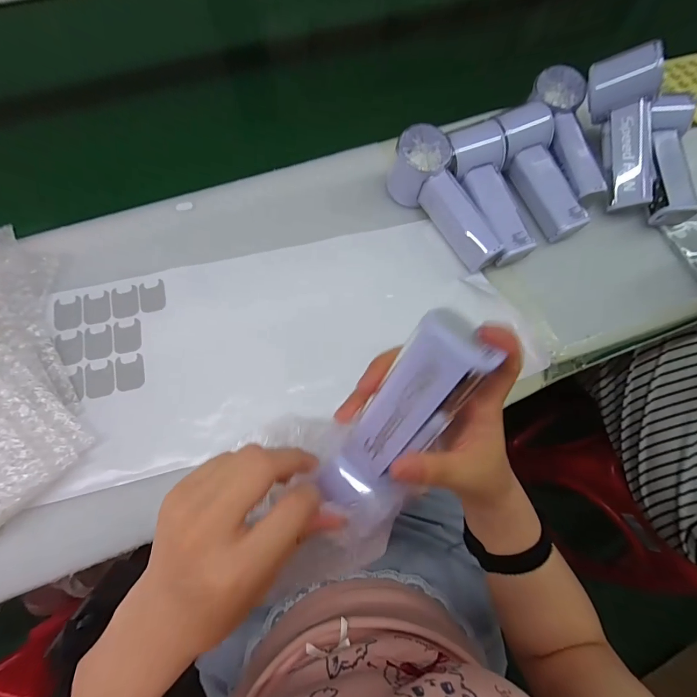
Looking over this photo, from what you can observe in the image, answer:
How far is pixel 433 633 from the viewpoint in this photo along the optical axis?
31.8cm

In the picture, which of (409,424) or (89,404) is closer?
(409,424)

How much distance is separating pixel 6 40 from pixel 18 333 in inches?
21.52

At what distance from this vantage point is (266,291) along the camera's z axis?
0.377 m

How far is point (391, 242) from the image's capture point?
0.388m

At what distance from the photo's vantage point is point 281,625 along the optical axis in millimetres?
351

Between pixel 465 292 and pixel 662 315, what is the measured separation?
21.3cm

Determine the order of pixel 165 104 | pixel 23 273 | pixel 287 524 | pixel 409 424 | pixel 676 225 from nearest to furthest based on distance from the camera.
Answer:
pixel 287 524 → pixel 409 424 → pixel 23 273 → pixel 676 225 → pixel 165 104

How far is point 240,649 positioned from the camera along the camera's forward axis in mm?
364

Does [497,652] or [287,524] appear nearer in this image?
[287,524]

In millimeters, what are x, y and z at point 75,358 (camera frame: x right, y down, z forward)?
(-253, 9, 331)

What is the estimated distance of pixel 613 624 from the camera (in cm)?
124.2

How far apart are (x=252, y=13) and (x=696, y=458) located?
3.145 ft

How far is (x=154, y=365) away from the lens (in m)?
0.336

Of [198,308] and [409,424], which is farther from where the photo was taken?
[198,308]

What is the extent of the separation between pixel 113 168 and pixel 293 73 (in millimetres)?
316

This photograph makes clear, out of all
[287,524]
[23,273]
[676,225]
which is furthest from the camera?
[676,225]

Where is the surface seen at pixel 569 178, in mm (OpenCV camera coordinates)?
(238, -184, 386)

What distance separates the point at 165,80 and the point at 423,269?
474 millimetres

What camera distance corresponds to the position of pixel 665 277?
0.383 meters

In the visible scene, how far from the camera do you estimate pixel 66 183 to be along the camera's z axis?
1.821ft

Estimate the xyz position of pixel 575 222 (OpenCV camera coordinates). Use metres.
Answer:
(0.234, -0.129, 0.369)

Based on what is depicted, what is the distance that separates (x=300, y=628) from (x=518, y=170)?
51.0cm
